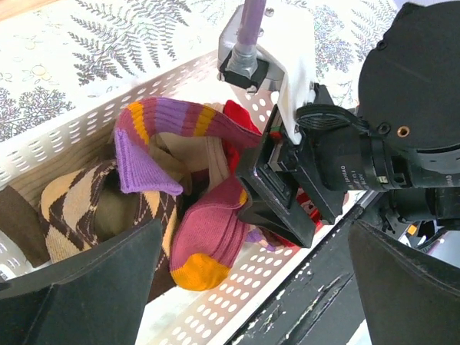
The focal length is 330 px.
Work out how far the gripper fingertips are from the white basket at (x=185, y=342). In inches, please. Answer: 7.5
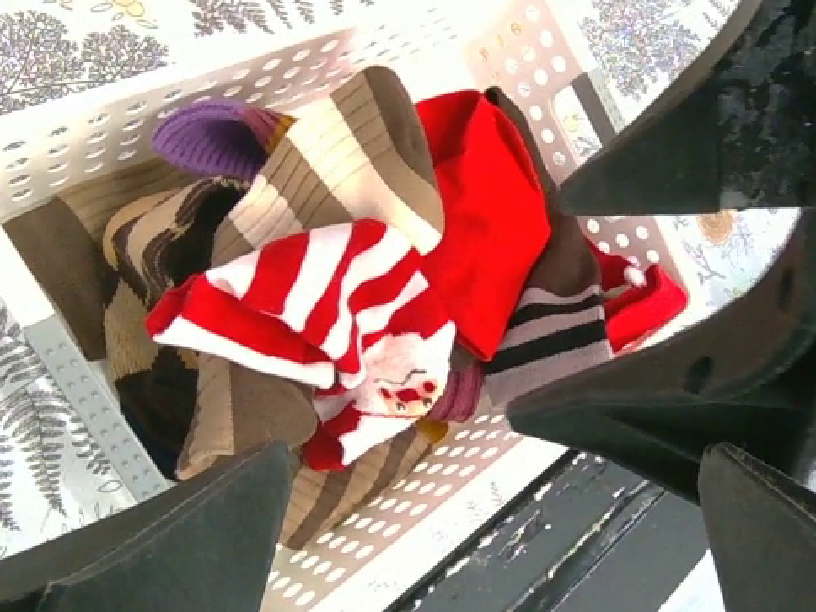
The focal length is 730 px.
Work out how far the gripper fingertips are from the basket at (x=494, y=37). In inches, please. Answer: 13.1
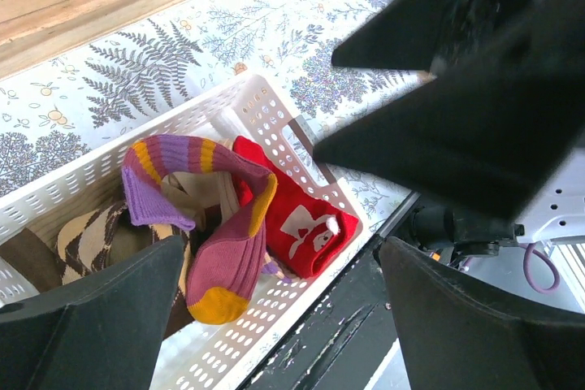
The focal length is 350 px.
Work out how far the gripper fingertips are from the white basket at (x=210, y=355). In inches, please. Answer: 9.1
